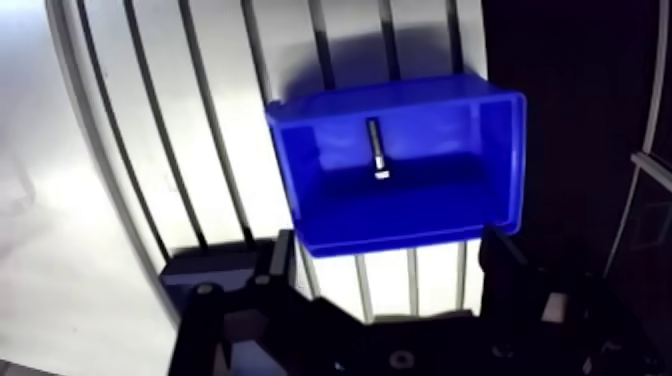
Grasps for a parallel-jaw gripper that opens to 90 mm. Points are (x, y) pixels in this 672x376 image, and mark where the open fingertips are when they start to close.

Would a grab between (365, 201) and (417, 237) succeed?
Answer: No

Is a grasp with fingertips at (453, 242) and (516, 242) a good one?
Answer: No

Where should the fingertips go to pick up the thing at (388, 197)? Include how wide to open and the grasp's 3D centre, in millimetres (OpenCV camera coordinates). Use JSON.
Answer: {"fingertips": [[402, 132], [408, 54]], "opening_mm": 53, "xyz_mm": [55, -63, 239]}

